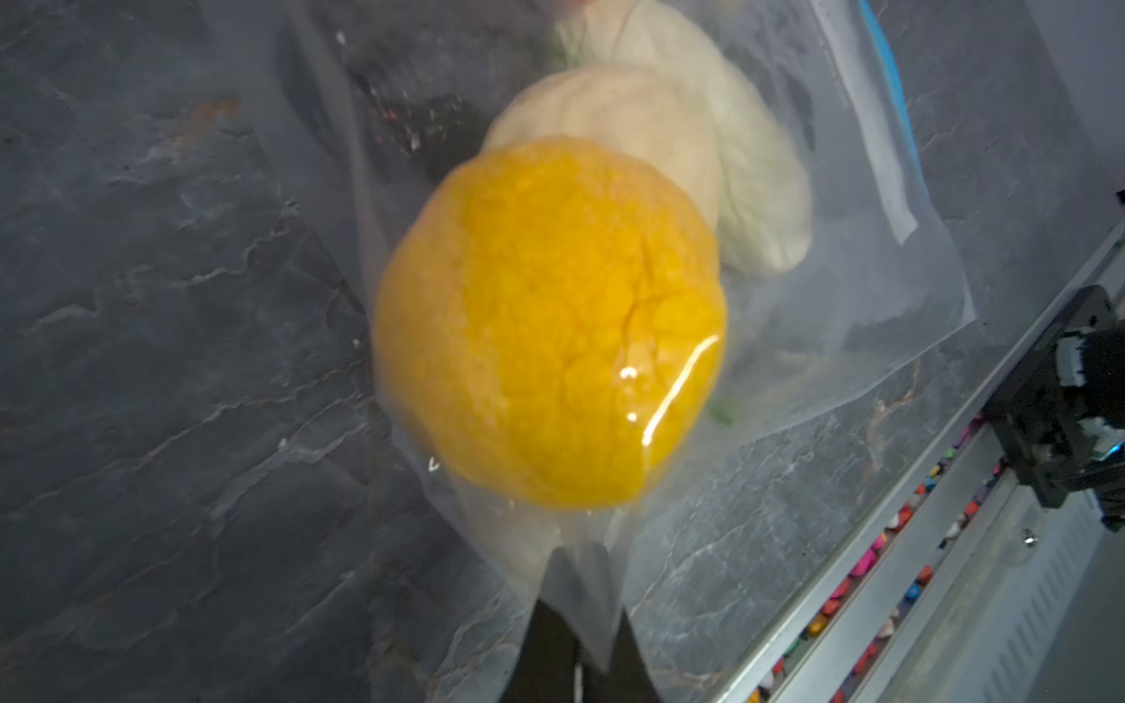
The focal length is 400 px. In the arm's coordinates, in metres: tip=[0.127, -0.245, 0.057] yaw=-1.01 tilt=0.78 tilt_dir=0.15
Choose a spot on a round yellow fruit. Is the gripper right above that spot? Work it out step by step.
Round yellow fruit: pixel (549, 322)
Spot straight below the gripper: (566, 575)
Gap right in the picture ≈ -0.017 m
Gap up in the picture ≈ 0.047 m
Picture right, in the arm's axes = (cos(yaw), sin(yaw)) = (cos(-1.01), sin(-1.01)) = (0.532, -0.847)
Picture up, in the arm's axes = (-sin(yaw), cos(yaw)) = (0.847, 0.532)
Move = gap right × picture right + gap up × picture up = -0.017 × (0.532, -0.847) + 0.047 × (0.847, 0.532) = (0.031, 0.039) m
Goal = tip + move = (0.127, -0.245) + (0.031, 0.039) = (0.158, -0.206) m
Length of the move = √(0.031² + 0.039²) = 0.050 m
Lined up (within 0.02 m)? 0.050 ≥ 0.02, so no
